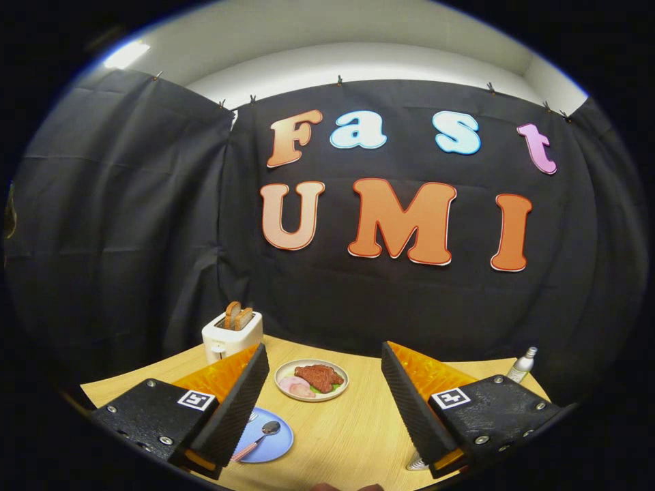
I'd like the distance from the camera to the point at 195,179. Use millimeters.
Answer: 899mm
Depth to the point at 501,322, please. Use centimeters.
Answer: 59.6cm
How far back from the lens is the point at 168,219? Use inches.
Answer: 31.4in
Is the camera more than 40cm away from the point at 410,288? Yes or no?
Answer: Yes
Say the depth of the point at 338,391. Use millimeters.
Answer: 438mm
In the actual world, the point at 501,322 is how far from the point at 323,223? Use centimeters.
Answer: 81.7cm
